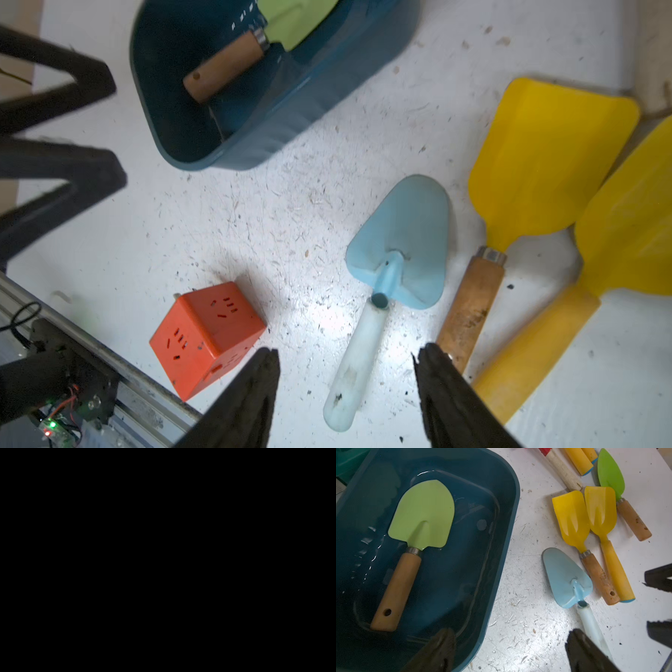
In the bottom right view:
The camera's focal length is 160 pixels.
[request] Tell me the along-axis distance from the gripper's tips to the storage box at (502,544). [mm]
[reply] Roughly 103 mm
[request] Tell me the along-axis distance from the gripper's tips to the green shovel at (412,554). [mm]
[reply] Roughly 104 mm
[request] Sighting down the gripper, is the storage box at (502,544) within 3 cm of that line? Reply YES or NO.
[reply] YES
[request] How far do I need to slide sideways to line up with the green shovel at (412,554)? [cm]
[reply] 12.0 cm left
